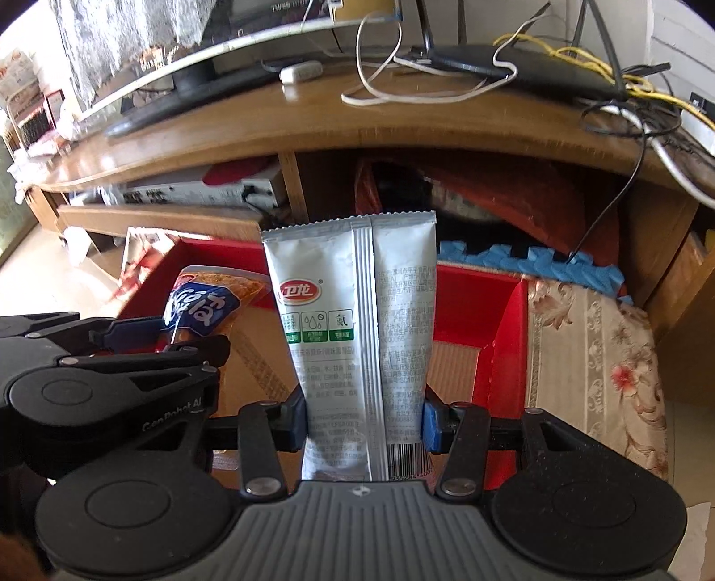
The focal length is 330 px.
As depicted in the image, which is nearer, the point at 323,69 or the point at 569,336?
the point at 569,336

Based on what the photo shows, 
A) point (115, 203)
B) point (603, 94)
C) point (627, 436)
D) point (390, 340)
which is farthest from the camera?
point (115, 203)

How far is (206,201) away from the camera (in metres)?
0.349

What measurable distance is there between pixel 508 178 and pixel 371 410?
289 millimetres

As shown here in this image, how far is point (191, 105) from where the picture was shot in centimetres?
39.1

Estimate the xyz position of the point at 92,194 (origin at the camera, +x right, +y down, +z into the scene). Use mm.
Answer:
(-531, -231, 469)

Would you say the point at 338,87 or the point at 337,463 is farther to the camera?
the point at 338,87

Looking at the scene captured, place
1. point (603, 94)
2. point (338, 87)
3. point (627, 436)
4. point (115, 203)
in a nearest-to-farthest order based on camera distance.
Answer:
1. point (627, 436)
2. point (603, 94)
3. point (338, 87)
4. point (115, 203)

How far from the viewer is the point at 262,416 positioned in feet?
0.281

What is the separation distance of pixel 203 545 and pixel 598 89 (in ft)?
1.359

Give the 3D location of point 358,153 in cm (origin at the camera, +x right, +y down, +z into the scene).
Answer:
(-0.3, -16.5, 32.2)

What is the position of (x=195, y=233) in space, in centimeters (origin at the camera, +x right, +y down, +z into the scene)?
(-18.7, -8.7, 33.7)

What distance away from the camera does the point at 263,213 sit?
0.962 ft

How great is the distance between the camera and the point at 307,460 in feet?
0.392

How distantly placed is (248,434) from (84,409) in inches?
1.90

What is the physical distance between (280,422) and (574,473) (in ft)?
0.267

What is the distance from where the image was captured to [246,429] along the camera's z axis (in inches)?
3.07

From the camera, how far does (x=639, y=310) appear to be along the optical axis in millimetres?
218

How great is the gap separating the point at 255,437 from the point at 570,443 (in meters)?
0.080

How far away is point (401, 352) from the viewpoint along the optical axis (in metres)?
0.113

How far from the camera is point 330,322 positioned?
0.117 m

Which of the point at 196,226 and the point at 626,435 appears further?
the point at 196,226

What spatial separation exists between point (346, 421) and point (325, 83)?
0.390 metres
